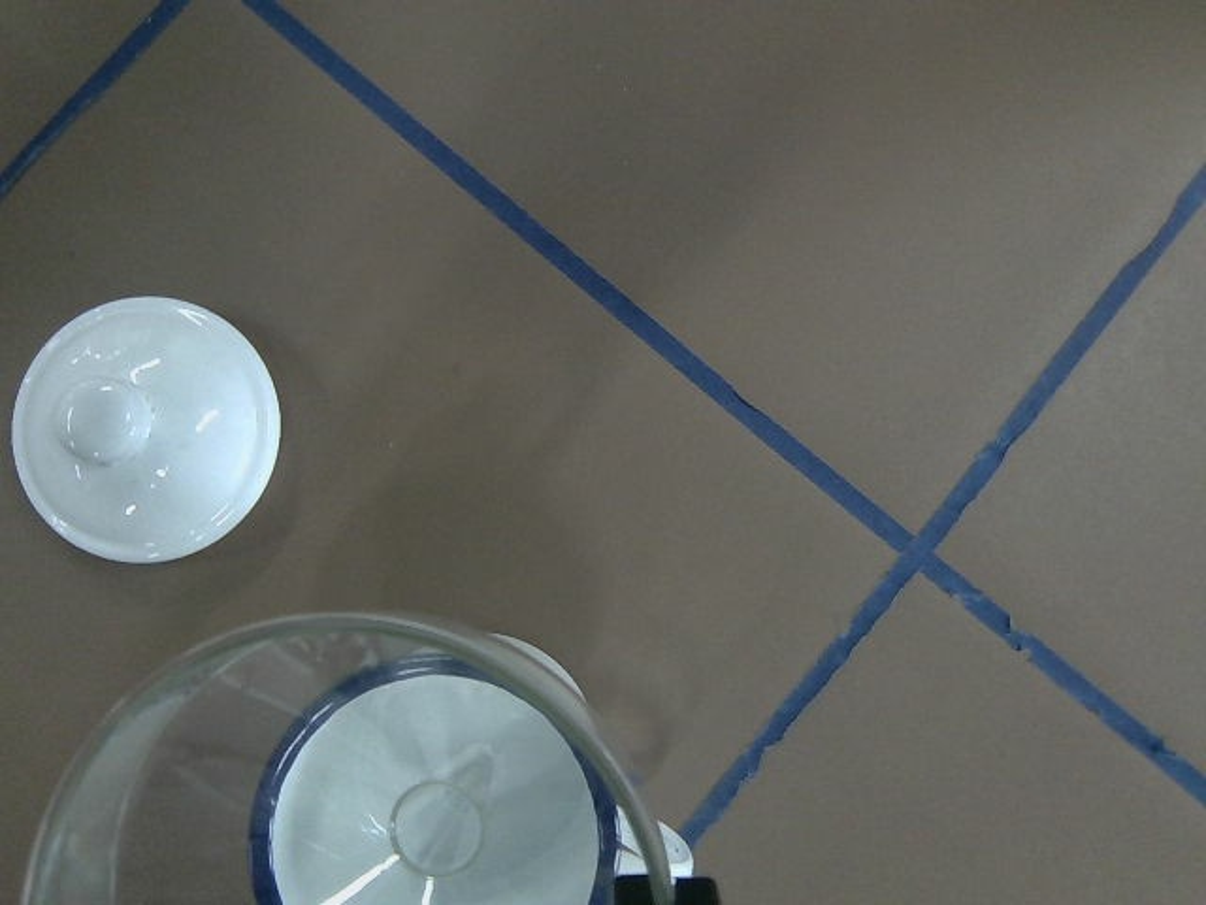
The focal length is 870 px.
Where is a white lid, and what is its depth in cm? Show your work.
Pixel: (147, 413)
Edge pixels: (52, 522), (240, 334)
Span in pixels = √((240 - 52)² + (522 - 334)²) = 266 px
Real span ≈ 10.6 cm
Depth = focal length × real span / span in pixels = 870 × 10.6 / 266 = 34.7 cm
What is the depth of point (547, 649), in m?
0.365
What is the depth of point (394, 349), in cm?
37.4
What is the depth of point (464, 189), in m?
0.378
